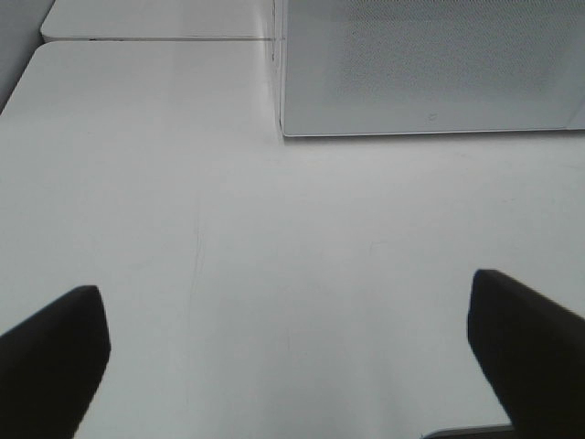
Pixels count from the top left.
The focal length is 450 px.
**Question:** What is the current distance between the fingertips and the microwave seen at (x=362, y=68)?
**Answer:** 15.3 in

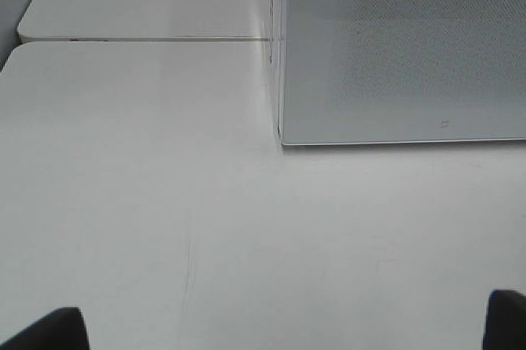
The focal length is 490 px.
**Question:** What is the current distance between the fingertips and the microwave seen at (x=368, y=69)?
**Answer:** 15.2 in

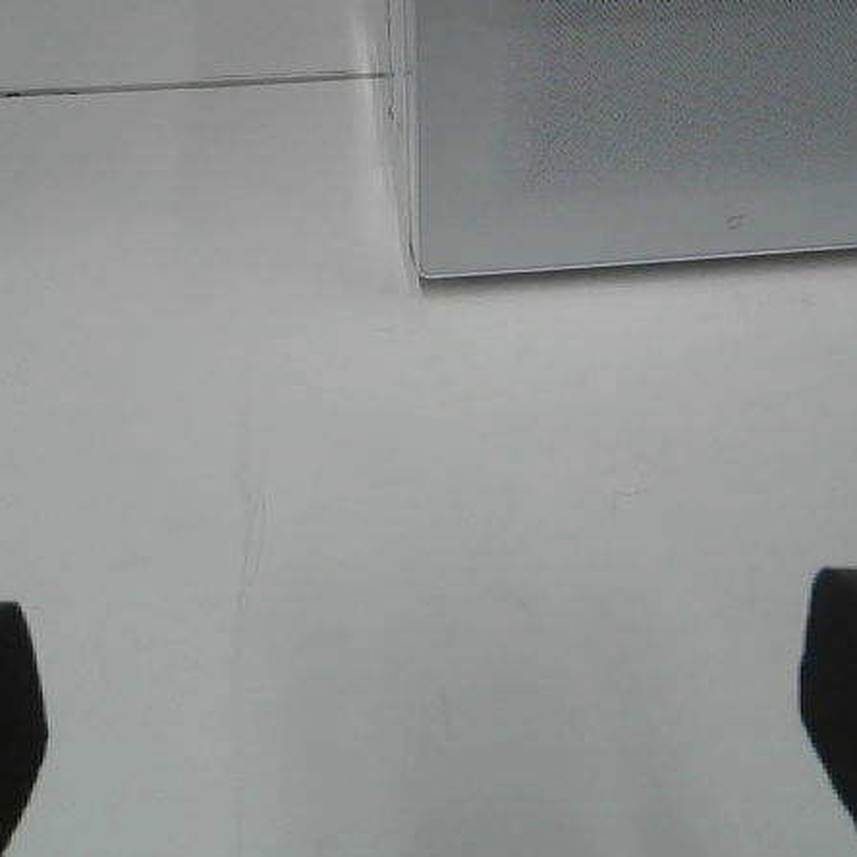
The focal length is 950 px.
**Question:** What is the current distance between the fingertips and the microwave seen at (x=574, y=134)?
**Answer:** 15.4 in

